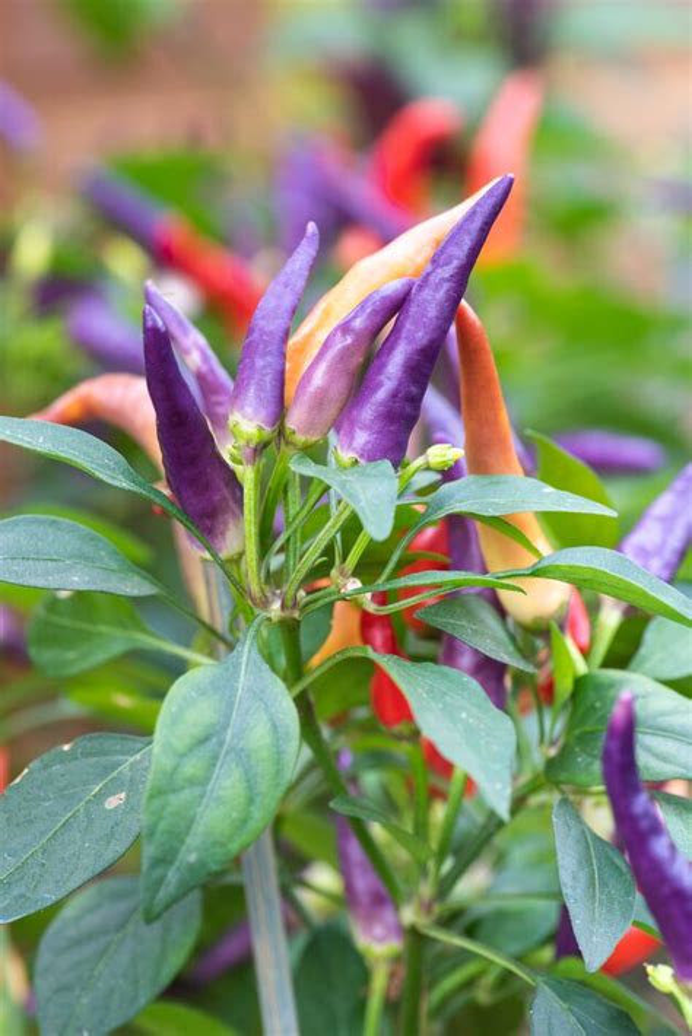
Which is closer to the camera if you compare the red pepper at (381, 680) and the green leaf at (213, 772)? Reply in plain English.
The green leaf, I think.
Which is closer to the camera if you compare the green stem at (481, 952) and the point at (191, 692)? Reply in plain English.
The point at (191, 692), I think.
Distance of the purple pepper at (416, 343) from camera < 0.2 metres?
no
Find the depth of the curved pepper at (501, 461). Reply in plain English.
It's roughly 0.387 metres from the lens.
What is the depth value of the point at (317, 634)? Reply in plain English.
Roughly 0.406 metres.
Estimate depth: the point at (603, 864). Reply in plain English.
About 0.357 metres.
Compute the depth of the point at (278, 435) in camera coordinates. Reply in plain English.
Somewhere near 0.366 metres.
